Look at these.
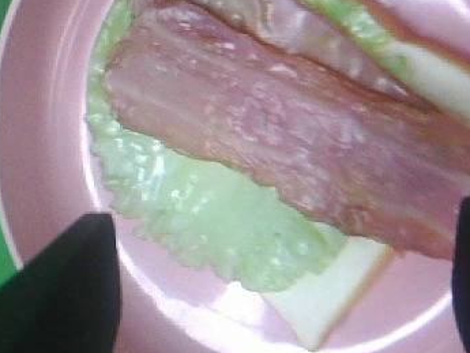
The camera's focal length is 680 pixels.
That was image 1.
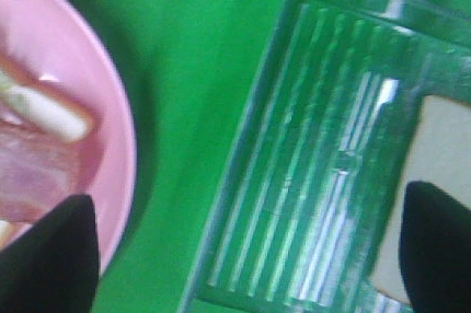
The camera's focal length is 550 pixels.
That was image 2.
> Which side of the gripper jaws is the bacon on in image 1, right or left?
Right.
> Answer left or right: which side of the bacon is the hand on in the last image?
Right.
